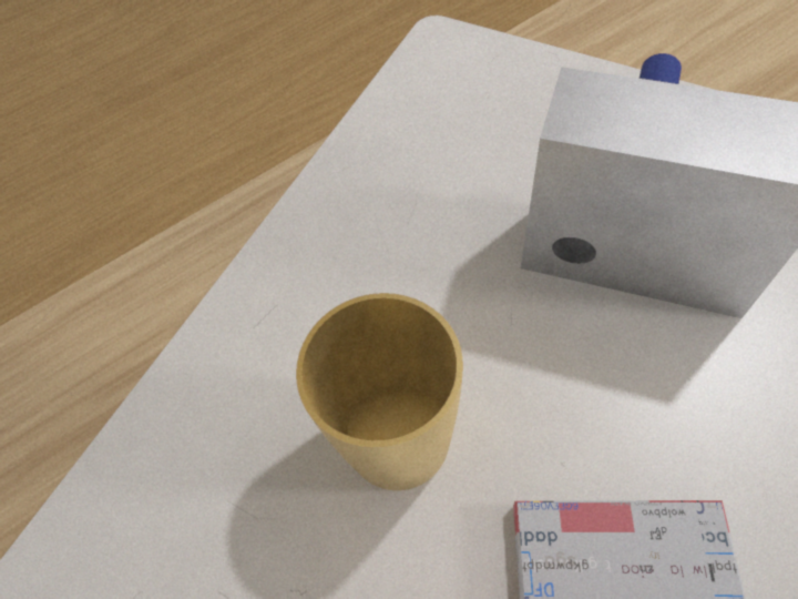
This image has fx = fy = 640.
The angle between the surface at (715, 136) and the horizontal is 0°.
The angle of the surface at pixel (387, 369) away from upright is 5°.
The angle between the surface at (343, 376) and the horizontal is 86°.
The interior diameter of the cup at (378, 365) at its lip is 43 millimetres.
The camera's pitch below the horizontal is 59°.
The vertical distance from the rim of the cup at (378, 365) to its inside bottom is 57 millimetres.
